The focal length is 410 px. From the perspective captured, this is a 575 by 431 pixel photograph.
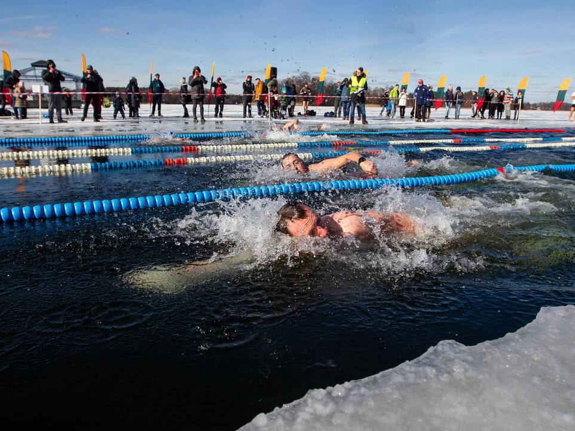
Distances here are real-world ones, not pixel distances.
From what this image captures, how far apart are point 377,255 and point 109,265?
217 cm

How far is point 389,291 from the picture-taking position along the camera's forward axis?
2.86m

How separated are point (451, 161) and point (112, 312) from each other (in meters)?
7.19

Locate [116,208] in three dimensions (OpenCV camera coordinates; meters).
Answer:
(-2.03, -0.09, 4.90)

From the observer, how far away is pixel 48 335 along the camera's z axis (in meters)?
2.29

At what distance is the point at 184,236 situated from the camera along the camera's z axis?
3975mm

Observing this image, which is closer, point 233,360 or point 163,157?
point 233,360

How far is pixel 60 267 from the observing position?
319 centimetres

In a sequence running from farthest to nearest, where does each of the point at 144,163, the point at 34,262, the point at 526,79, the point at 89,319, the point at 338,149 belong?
the point at 526,79 → the point at 338,149 → the point at 144,163 → the point at 34,262 → the point at 89,319

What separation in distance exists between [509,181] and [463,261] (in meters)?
4.14

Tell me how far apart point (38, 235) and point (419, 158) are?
24.2 feet

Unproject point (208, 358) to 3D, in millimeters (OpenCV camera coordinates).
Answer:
(-398, 725, 2092)

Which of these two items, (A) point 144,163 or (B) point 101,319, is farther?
(A) point 144,163

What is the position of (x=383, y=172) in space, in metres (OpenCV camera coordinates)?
(1.67, -0.76, 7.22)

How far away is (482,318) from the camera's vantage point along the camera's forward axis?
8.25ft

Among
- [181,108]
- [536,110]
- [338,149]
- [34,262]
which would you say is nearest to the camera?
[34,262]

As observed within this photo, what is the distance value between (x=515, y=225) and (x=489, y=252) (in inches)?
39.8

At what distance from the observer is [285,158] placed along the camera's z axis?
21.8 feet

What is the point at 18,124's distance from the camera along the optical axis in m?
13.1

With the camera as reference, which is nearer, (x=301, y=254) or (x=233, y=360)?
(x=233, y=360)

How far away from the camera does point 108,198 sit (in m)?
5.40

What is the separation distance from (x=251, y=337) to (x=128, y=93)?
636 inches

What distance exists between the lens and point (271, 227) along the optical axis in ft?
12.5
